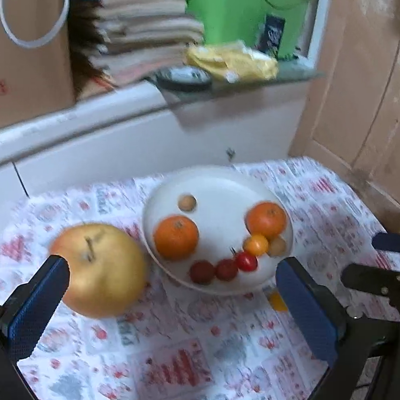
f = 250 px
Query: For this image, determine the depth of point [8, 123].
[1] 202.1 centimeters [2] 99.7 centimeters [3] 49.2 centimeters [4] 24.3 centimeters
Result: 4
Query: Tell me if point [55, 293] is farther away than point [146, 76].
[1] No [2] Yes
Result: 1
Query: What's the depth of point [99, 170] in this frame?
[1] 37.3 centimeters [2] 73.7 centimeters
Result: 1
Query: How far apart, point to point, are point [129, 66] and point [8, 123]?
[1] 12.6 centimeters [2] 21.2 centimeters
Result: 2
